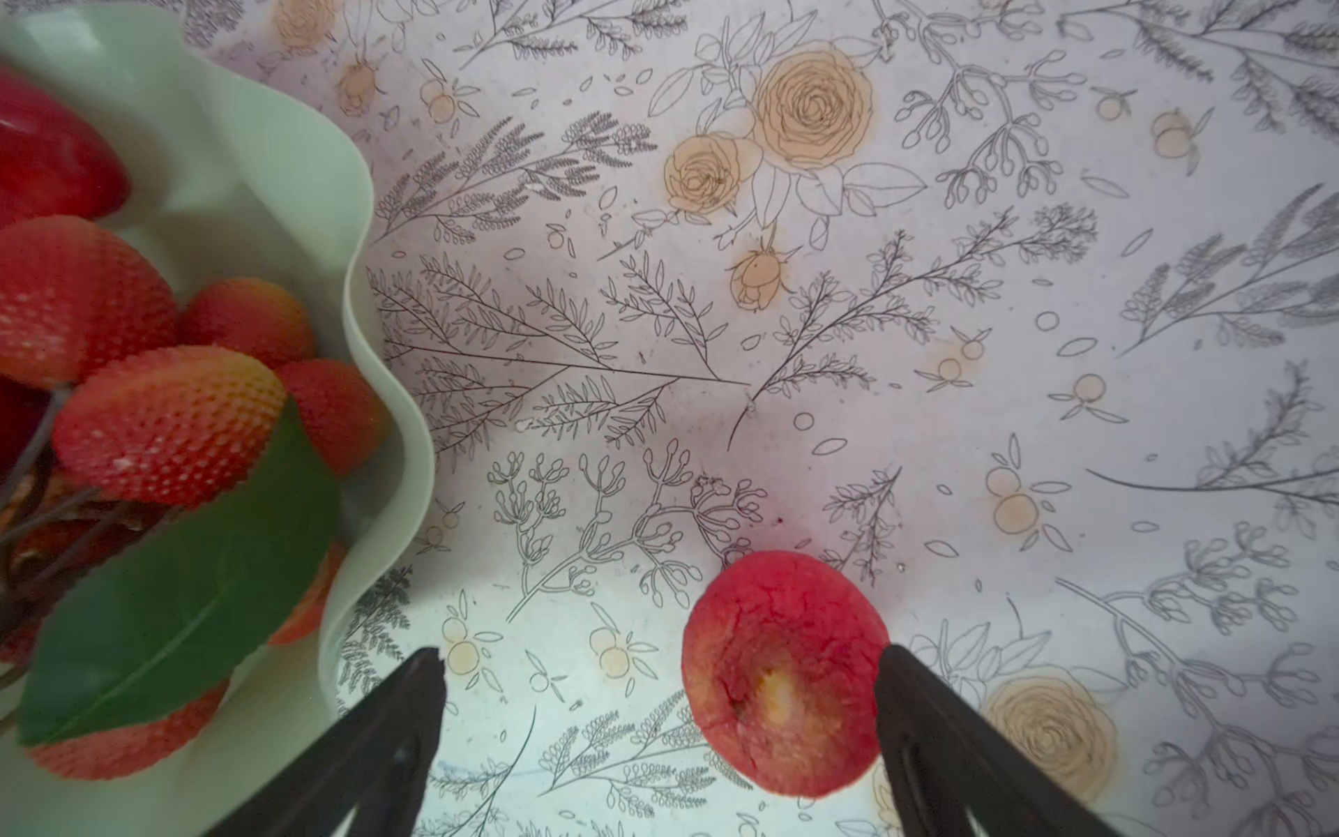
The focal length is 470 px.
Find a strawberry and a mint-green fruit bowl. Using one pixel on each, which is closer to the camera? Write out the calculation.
Strawberry: at (164, 425), depth ≈ 10.3 cm
Mint-green fruit bowl: at (253, 184), depth ≈ 14.7 cm
Compare the depths: 10.3 < 14.7
Closer: strawberry
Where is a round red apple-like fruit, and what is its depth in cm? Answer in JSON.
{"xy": [783, 635], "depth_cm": 10.9}
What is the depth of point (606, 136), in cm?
16.9
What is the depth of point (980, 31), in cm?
15.1
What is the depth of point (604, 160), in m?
0.169
